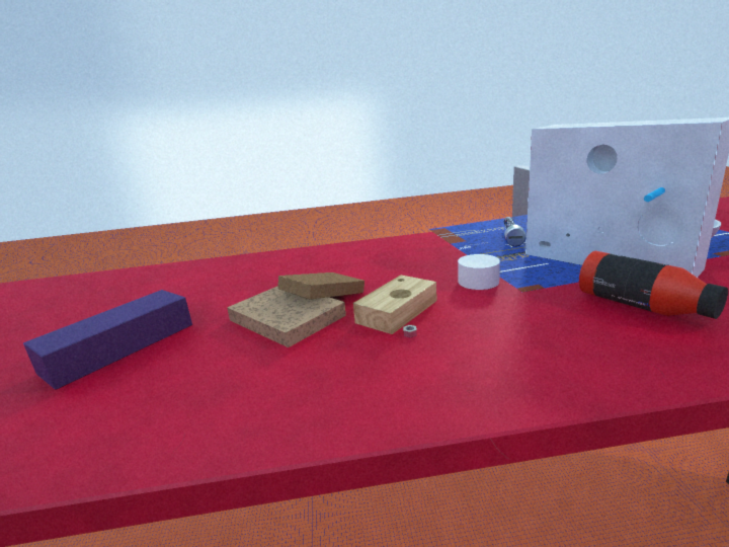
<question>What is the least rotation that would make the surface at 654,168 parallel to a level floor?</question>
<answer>Approx. 90°.</answer>
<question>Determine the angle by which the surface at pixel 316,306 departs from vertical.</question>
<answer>Approx. 90°.</answer>
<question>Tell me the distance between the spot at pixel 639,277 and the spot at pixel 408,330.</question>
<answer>Approx. 9.1 in.</answer>
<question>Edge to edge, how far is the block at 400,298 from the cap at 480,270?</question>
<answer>Approx. 2.0 in.</answer>
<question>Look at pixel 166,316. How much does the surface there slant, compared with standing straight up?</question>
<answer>Approx. 0°.</answer>
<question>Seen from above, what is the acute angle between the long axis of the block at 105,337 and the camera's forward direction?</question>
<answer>Approx. 39°.</answer>
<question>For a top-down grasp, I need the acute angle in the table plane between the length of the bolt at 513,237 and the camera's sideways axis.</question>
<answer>Approx. 79°.</answer>
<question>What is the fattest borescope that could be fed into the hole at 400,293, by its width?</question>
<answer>Approx. 1.0 in.</answer>
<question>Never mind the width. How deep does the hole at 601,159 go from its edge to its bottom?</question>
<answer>Approx. 0.7 in.</answer>
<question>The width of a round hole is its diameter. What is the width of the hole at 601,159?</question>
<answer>Approx. 1.3 in.</answer>
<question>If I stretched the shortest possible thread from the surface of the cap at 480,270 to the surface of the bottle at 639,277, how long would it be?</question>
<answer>Approx. 3.5 in.</answer>
